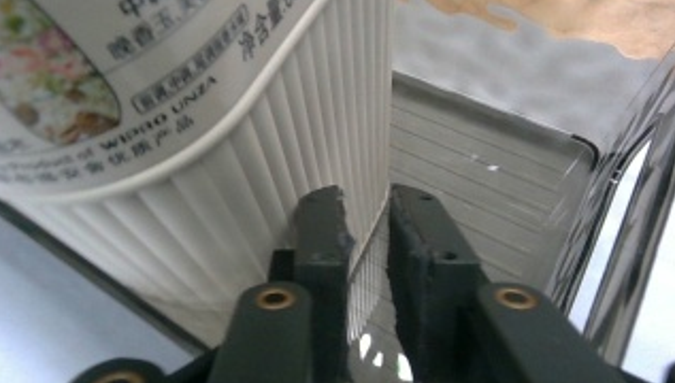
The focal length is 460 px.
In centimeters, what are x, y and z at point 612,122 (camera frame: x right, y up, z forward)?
(10.4, 2.6, 17.8)

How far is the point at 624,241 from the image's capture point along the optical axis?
0.104 metres

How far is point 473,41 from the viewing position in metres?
0.186

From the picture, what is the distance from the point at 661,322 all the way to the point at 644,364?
0.017 metres

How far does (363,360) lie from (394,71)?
134mm

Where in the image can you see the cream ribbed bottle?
(141, 81)

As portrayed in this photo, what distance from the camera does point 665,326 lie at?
0.512 feet

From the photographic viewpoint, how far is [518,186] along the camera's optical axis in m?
0.187

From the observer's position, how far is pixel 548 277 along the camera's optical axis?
0.167 m

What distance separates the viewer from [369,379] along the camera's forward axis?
0.153m

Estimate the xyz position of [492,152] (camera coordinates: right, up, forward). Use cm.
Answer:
(6.5, 1.6, 19.5)

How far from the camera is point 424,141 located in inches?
7.92

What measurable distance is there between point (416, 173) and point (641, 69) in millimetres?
85

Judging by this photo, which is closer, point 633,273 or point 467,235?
point 633,273

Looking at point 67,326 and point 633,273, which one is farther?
point 67,326

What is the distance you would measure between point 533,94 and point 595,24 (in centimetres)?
3.7

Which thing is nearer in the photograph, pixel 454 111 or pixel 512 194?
pixel 512 194

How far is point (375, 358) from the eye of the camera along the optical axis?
15.6 cm
